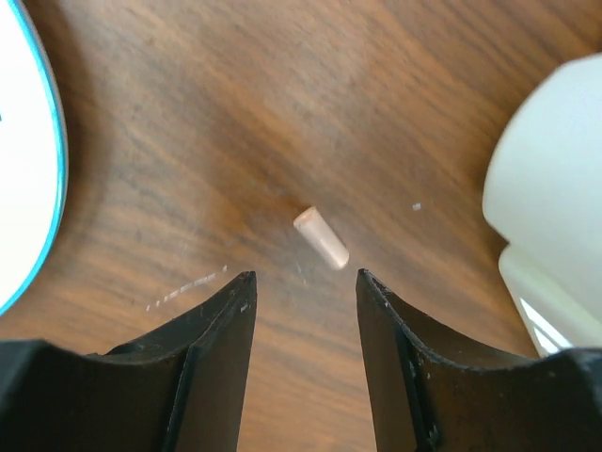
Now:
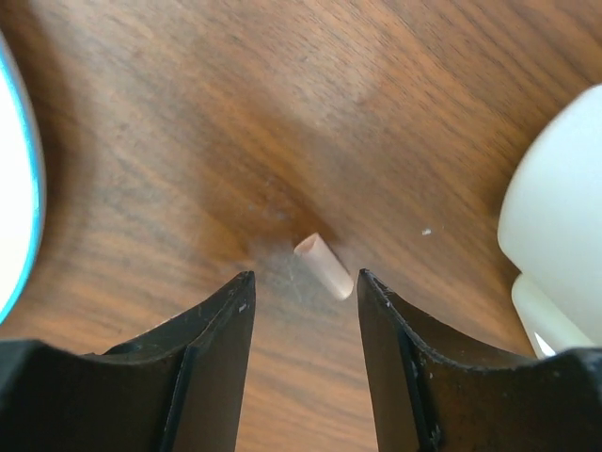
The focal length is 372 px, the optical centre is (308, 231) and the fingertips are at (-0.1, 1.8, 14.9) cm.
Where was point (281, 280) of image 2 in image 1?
[281, 252]
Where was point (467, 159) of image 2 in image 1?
[452, 137]
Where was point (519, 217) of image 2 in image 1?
[503, 192]
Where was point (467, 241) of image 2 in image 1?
[454, 215]
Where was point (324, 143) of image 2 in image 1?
[318, 122]
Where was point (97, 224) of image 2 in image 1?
[113, 199]
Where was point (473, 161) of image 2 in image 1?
[457, 138]
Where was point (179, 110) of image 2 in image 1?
[187, 92]
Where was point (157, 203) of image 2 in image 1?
[167, 179]
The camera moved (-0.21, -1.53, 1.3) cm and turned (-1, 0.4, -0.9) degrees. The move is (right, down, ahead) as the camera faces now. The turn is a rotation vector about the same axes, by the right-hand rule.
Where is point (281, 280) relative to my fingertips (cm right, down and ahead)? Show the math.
In image 1: (281, 252)
Lens distortion: small
With the camera's turn undone = (281, 252) rotated by (1, -0.4, 0.9) degrees = (278, 245)
Shift in y = 245 - 280 = -35 px
Pixels from centre = 245 - 231 = 14 px
Depth = (focal length * move down - pixels from centre * move ahead) / shift = (372 * (-1.53) - 14 * 1.3) / (-35) = (-569.16 - 18.2) / (-35) = -587.36 / (-35) = 16.8 cm
Right of the camera = (x - centre x) * depth / focal length = (281 - 308) * 16.8 / 372 = -1.2 cm
Down from the camera = (y - centre y) * depth / focal length = (280 - 231) * 16.8 / 372 = 2.2 cm
From the fingertips = (right, down, depth) - fingertips = (-1.2, 2.2, 16.8) - (-0.1, 1.8, 14.9) = (-1.1, 0.4, 1.9) cm
Is that point where the fingertips would close? maybe
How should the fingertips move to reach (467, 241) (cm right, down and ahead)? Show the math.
In image 1: (454, 215)
Lens distortion: small
With the camera's turn undone = (454, 215) rotated by (1, -0.4, 0.9) degrees = (451, 211)
Shift in y = 211 - 241 = -30 px
Pixels from centre = 211 - 231 = -20 px
Depth = (focal length * move down - pixels from centre * move ahead) / shift = (372 * (-1.53) - (-20) * 1.3) / (-30) = (-569.16 - (-26)) / (-30) = -543.16 / (-30) = 18.1 cm
Right of the camera = (x - centre x) * depth / focal length = (467 - 308) * 18.1 / 372 = 7.7 cm
Down from the camera = (y - centre y) * depth / focal length = (241 - 231) * 18.1 / 372 = 0.5 cm
From the fingertips = (right, down, depth) - fingertips = (7.7, 0.5, 18.1) - (-0.1, 1.8, 14.9) = (7.8, -1.3, 3.2) cm
Is that point where the fingertips would close? no
